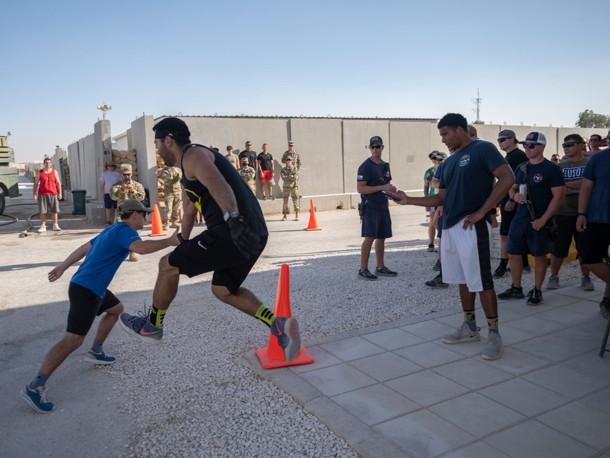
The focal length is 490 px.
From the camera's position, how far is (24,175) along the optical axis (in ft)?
259

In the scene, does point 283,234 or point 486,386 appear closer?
point 486,386

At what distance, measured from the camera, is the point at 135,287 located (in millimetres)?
7119

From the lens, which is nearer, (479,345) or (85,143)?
(479,345)

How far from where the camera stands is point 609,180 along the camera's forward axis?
473 centimetres

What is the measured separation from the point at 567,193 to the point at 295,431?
4695 millimetres

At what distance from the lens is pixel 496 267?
7.83 meters

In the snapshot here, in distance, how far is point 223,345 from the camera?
15.3 ft

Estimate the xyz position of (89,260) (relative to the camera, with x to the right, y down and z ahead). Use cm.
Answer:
(-169, 25, 379)

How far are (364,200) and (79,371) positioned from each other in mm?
4390

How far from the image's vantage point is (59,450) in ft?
9.83

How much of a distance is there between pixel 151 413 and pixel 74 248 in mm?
7883

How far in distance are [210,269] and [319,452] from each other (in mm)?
1539

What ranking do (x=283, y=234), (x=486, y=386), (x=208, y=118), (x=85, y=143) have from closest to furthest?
(x=486, y=386), (x=283, y=234), (x=208, y=118), (x=85, y=143)

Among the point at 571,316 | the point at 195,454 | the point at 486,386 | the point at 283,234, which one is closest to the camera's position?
the point at 195,454

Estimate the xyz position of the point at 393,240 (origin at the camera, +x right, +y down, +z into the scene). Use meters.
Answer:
(1.94, 0.26, 10.77)

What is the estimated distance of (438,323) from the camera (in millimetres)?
4998

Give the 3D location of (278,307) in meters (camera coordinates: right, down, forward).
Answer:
(-0.24, 0.70, 4.37)

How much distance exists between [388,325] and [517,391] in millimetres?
1639

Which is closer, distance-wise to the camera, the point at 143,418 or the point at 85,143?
the point at 143,418

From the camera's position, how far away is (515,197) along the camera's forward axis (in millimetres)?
5664

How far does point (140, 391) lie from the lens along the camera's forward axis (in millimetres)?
3772

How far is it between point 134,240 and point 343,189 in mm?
14896
